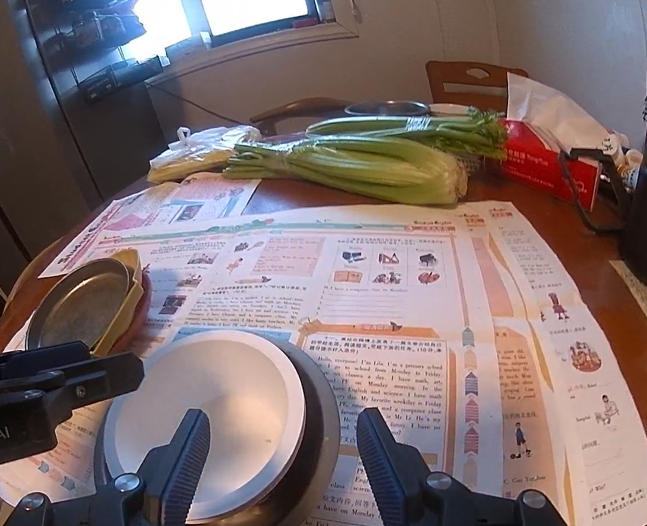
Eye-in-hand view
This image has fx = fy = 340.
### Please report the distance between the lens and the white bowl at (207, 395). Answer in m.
Somewhere near 0.185 m.

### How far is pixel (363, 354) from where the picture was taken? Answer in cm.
About 22.9 cm from the camera.

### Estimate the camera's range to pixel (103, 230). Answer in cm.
About 49.6 cm from the camera.

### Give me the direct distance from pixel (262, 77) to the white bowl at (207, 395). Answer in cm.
I'd say 142.2 cm.

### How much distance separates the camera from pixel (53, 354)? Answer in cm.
The camera is 14.5 cm from pixel (53, 354).

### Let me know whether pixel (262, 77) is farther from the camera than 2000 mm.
No

